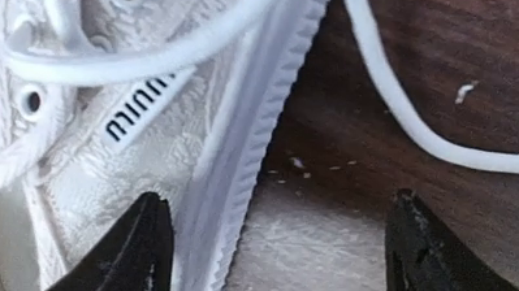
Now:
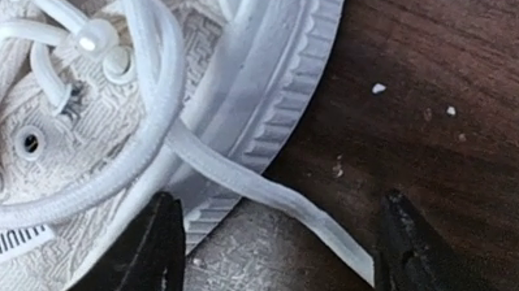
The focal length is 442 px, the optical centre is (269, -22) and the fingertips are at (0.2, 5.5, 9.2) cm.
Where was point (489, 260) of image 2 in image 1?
[423, 88]
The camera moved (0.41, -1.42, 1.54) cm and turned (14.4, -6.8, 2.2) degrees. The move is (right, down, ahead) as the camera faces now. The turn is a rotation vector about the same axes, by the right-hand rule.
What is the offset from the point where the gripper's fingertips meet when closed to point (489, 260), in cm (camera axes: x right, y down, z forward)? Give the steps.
Same point in image 1: (423, 88)
Lens distortion: too large to triangulate
Depth ≈ 9.1 cm
Right of the camera ≈ 5.9 cm
Down from the camera ≈ 7.5 cm
Offset = (right, down, depth) − fingertips = (5.9, 7.5, 9.1) − (0.2, 5.5, 9.2) = (5.7, 2.0, -0.1) cm
Between the fingers? no
